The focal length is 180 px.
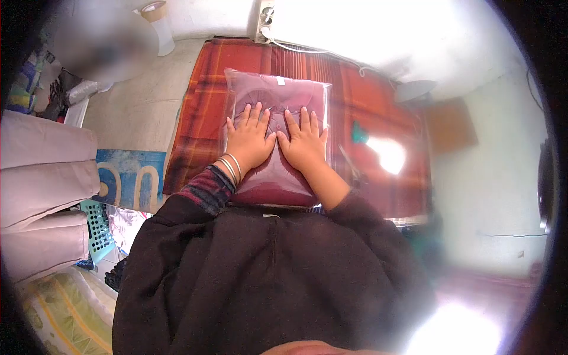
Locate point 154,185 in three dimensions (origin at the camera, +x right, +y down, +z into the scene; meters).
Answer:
(-0.346, 0.002, 0.449)

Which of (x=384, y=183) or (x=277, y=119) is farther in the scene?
(x=384, y=183)

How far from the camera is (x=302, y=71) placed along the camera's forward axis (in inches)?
21.28

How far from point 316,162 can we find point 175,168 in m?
0.370

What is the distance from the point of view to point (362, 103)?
0.557m

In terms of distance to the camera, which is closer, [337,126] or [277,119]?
[277,119]

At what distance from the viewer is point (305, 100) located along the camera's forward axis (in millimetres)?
414

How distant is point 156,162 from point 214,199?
291 mm

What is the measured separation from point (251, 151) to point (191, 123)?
0.243 metres

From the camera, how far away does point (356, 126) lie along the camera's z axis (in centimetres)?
54.1

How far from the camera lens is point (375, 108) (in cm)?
55.7

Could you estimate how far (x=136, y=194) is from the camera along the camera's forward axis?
0.434 meters

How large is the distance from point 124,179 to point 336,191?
23.61 inches

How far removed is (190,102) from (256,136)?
275mm

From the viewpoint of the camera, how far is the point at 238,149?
36.1 centimetres

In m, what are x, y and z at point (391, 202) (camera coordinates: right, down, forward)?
(0.417, 0.059, 0.546)

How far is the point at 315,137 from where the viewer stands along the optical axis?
0.402 metres

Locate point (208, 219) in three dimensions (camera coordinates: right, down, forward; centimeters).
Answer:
(-11.6, 6.0, 30.4)

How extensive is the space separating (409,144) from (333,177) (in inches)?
18.81

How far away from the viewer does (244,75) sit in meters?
0.407
